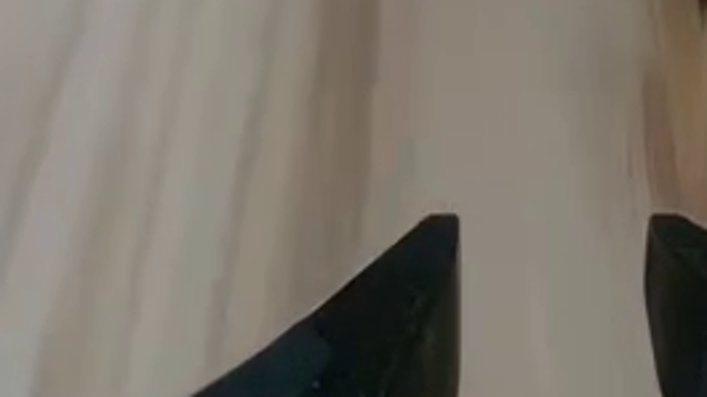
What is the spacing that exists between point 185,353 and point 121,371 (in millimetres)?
23

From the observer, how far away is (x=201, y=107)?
38.3cm

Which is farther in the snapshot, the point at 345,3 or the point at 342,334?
the point at 345,3

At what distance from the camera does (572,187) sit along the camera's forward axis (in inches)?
12.59

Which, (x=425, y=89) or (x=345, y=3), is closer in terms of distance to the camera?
(x=425, y=89)

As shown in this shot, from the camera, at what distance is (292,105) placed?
37.2cm

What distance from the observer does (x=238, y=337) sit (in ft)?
1.065

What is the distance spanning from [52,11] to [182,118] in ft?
0.346

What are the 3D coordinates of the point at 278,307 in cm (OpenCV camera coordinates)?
(-2.5, 3.9, 32.6)

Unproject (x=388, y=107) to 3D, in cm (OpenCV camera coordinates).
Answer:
(1.5, -3.8, 35.9)

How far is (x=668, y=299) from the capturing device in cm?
9.4

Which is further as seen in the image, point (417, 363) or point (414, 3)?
point (414, 3)

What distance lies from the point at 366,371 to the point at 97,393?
0.279 metres

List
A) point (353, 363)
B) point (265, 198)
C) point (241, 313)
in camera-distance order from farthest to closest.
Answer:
point (265, 198) → point (241, 313) → point (353, 363)

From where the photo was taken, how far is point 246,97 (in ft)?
1.245

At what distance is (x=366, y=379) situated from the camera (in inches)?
2.64

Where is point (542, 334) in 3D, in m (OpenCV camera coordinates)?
(0.065, 0.047, 0.296)

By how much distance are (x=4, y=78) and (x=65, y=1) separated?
0.049 metres

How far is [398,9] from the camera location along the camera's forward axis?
0.386 m

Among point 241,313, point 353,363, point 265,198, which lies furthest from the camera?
point 265,198

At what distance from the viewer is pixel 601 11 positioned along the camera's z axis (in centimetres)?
35.7

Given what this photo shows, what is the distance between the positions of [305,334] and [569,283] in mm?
240

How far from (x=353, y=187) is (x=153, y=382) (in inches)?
3.89
